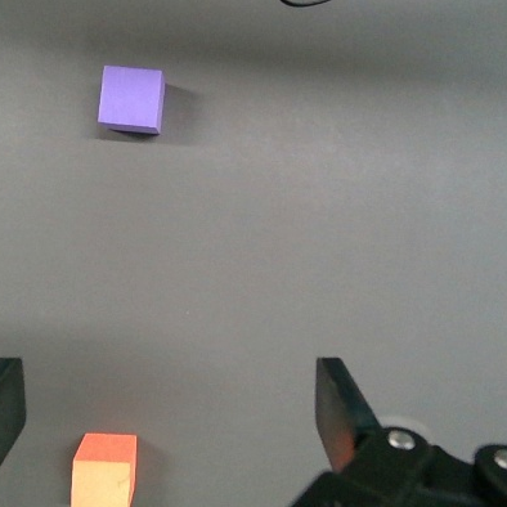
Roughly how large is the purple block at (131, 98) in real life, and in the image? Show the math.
Real size ≈ 6.5 cm
Opposite edges: (128, 130), (134, 68)
Size in the image = √((134 - 128)² + (130 - 68)²) = 62 px
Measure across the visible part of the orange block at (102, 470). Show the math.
Real size ≈ 6.3 cm
Opposite edges: (73, 469), (134, 472)
Size in the image = √((134 - 73)² + (472 - 469)²) = 61 px
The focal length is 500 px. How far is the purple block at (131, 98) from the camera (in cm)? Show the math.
Depth = focal length · real size / size in the image = 500 · 6.5 / 62 = 52.4 cm
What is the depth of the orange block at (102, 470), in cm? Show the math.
Depth = focal length · real size / size in the image = 500 · 6.3 / 61 = 51.6 cm
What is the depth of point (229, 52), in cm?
58.0
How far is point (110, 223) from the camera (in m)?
0.578
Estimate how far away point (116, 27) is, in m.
0.580
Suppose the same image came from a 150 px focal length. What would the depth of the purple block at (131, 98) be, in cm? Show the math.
Depth = focal length · real size / size in the image = 150 · 6.5 / 62 = 15.7 cm
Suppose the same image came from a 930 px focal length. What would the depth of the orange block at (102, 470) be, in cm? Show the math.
Depth = focal length · real size / size in the image = 930 · 6.3 / 61 = 96.0 cm
